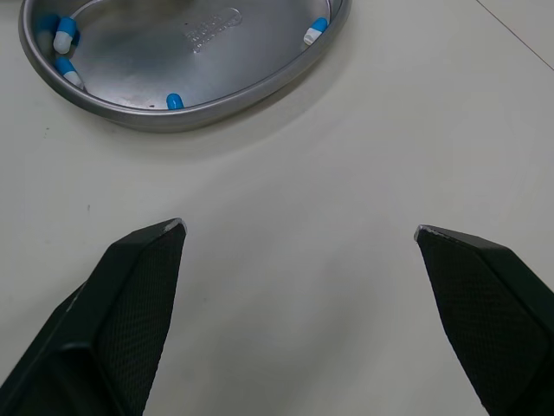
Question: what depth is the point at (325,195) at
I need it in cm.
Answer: 17.1 centimeters.

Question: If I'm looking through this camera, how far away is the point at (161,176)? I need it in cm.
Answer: 16.2 centimeters.

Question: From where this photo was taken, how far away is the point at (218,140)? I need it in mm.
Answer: 172 millimeters.

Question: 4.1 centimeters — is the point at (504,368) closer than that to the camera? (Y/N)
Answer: N.

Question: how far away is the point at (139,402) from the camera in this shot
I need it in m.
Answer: 0.067 meters.

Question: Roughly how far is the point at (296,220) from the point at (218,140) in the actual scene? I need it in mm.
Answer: 57 millimeters.

